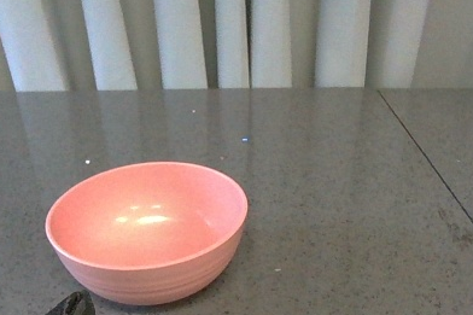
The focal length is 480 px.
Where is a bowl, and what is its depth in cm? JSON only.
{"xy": [144, 232], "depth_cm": 39.9}
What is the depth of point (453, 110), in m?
0.634
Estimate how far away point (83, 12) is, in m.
0.674
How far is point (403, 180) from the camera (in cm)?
47.4
